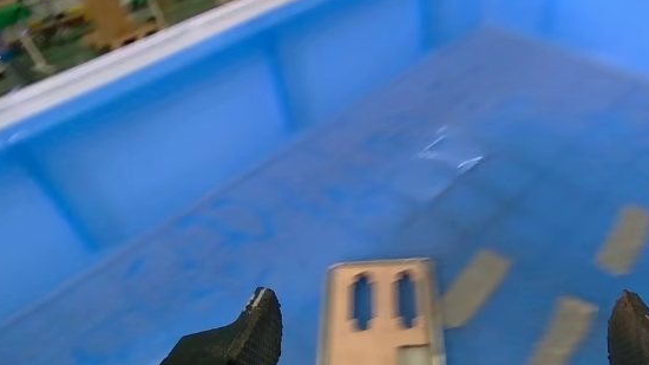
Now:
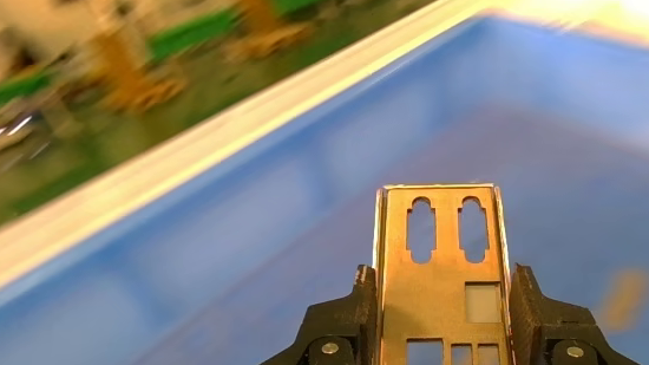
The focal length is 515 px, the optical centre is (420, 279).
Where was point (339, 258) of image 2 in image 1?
[305, 191]
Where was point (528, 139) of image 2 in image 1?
[526, 66]
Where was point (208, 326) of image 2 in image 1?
[154, 255]
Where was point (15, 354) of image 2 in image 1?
out of view
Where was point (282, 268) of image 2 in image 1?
[242, 195]
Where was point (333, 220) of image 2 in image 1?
[303, 145]
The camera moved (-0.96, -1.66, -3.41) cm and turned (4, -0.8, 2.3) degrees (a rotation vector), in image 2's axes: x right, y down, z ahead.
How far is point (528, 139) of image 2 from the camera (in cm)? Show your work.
Match in image 1: (526, 66)
Lens distortion: small
Corrected for the turn = (526, 66) rotated by (-4, 0.8, -2.3) degrees = (523, 102)
Parallax in y = 102 - 139 = -37 px
Pixels from centre = 102 - 279 = -177 px
Depth = (focal length * move down - pixels from centre * move ahead) / parallax = (515 * (-1.66) - (-177) * (-3.41)) / (-37) = (-854.9 - 603.57) / (-37) = -1458.47 / (-37) = 39.4 cm
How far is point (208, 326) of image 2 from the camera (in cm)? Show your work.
Match in image 1: (154, 255)
Lens distortion: small
Corrected for the turn = (154, 255) rotated by (-4, 0.8, -2.3) degrees = (163, 301)
Parallax in x = 163 - 208 = -45 px
Pixels from centre = 163 - 420 = -257 px
Depth = (focal length * move right - pixels from centre * move ahead) / parallax = (515 * (-0.96) - (-257) * (-3.41)) / (-45) = (-494.4 - 876.37) / (-45) = -1370.77 / (-45) = 30.5 cm
